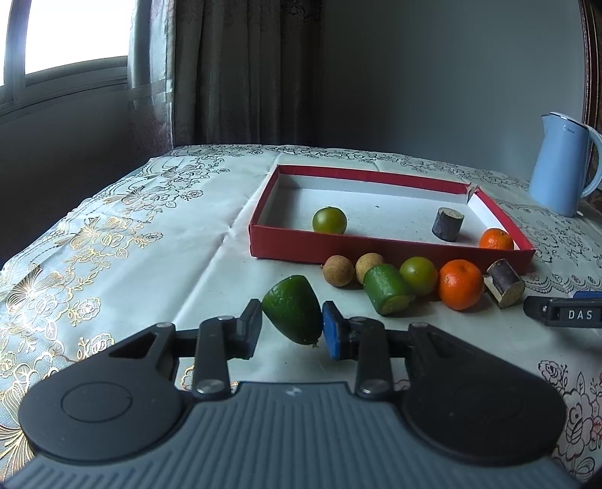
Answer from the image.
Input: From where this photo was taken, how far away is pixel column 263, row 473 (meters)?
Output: 0.036
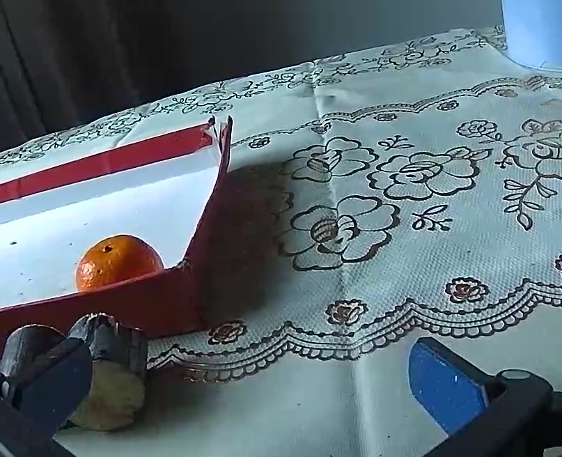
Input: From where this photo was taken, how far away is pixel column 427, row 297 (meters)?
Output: 0.209
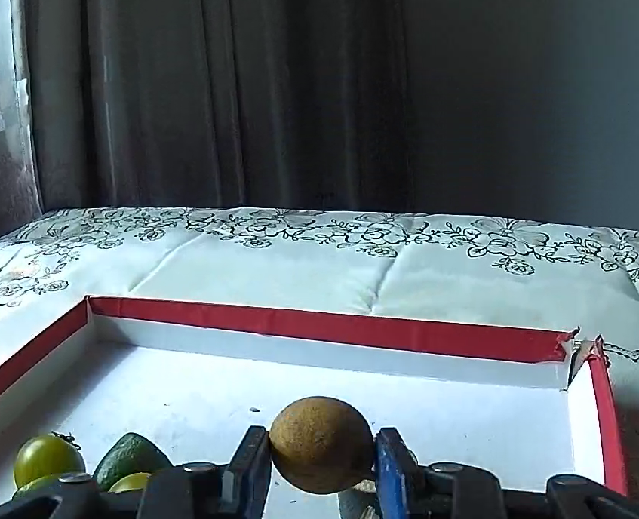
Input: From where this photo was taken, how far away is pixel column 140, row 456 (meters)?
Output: 0.222
